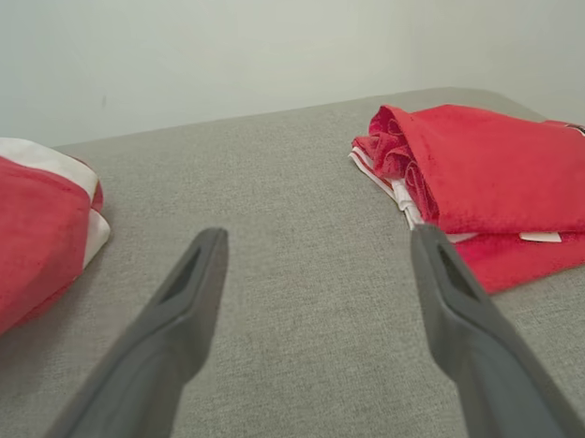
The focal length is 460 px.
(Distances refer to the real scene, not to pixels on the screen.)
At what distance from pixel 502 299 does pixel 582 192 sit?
0.312ft

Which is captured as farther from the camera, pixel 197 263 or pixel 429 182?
pixel 429 182

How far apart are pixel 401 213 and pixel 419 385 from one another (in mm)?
127

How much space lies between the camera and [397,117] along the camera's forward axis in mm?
308

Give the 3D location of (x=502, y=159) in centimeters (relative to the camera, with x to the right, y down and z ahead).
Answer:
(13.2, -3.8, 27.8)

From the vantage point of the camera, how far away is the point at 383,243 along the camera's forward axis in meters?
0.277

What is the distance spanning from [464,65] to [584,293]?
1.771ft

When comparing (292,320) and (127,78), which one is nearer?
(292,320)

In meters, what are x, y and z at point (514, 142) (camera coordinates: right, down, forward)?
(0.147, -0.051, 0.293)

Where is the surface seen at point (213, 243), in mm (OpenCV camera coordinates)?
(-17, 5, 104)

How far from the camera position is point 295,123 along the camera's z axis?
46.4 centimetres

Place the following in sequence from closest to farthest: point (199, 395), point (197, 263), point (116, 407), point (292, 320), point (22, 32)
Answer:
point (116, 407) < point (197, 263) < point (199, 395) < point (292, 320) < point (22, 32)

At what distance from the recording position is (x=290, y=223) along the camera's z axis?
30.5cm

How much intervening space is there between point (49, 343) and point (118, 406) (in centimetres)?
20.7

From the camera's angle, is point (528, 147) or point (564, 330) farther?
point (528, 147)

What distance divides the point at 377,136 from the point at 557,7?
1.702 ft

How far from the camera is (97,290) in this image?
10.73 inches

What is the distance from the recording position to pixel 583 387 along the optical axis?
0.190 meters

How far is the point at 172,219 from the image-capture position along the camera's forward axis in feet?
1.063

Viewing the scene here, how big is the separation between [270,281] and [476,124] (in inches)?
7.15

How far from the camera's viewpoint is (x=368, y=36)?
65.0 cm

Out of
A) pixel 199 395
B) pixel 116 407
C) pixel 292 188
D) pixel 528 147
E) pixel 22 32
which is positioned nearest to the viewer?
pixel 116 407

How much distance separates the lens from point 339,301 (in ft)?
0.805
